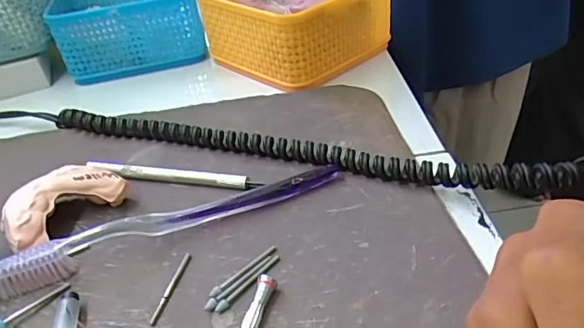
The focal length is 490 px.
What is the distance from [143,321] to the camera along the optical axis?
0.229m

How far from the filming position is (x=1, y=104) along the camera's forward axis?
1.508 feet

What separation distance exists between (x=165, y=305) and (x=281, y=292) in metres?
0.056

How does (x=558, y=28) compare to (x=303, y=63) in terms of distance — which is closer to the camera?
(x=303, y=63)

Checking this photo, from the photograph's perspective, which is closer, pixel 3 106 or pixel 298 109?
pixel 298 109

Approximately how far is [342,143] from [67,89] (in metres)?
0.282

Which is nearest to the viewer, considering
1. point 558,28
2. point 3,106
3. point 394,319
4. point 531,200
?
point 394,319

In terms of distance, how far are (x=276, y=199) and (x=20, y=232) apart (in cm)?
13.4

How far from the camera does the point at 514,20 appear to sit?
919 mm

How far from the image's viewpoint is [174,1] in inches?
17.17

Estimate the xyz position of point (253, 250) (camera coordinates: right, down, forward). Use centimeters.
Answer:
(-1.9, 4.5, 25.6)

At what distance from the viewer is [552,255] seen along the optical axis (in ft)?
0.350

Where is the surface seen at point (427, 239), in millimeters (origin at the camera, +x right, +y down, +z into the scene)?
(69, 39, 248)

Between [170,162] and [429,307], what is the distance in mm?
194

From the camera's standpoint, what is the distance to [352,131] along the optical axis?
0.342 metres

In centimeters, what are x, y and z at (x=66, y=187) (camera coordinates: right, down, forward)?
(-12.8, 1.3, 28.5)

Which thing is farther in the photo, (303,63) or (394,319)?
(303,63)

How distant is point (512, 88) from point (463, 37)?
246mm

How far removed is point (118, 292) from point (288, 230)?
0.091 m

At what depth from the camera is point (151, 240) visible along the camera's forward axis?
0.880ft

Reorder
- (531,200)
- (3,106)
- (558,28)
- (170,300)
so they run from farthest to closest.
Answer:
(531,200)
(558,28)
(3,106)
(170,300)

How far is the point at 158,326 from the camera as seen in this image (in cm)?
22.5

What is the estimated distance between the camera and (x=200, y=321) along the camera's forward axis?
0.736ft
